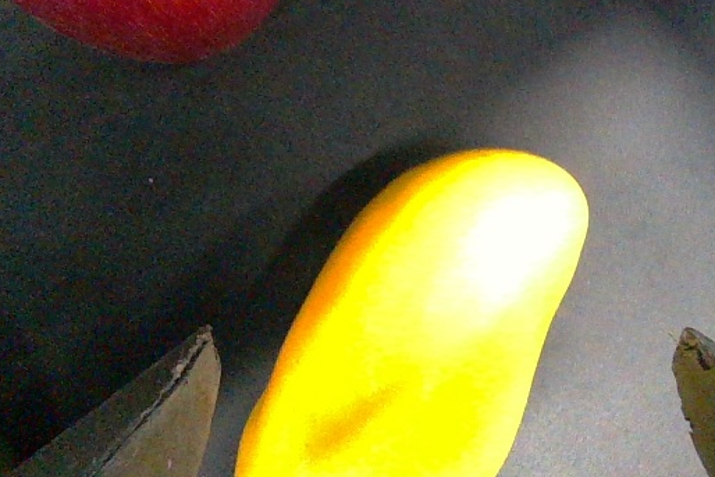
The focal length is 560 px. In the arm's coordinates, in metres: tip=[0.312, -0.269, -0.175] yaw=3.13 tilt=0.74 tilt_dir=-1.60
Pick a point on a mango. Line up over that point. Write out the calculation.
Mango: pixel (384, 420)
Where the gripper would land: (423, 342)
Error right in the image ≈ -0.008 m
Error up in the image ≈ -0.016 m
Image right, in the arm's axes = (cos(yaw), sin(yaw)) = (cos(3.13), sin(3.13)) = (-1.000, 0.012)
Image up, in the arm's axes = (-sin(yaw), cos(yaw)) = (-0.012, -1.000)
Move = error right × image right + error up × image up = -0.008 × (-1.000, 0.012) + (-0.016) × (-0.012, -1.000) = (0.008, 0.016) m
New position = tip + move = (0.312, -0.269) + (0.008, 0.016) = (0.320, -0.253) m
Distance to move = √(0.008² + 0.016²) = 0.018 m
Lined up to begin with (within 0.02 m)? 0.018 < 0.02, so yes
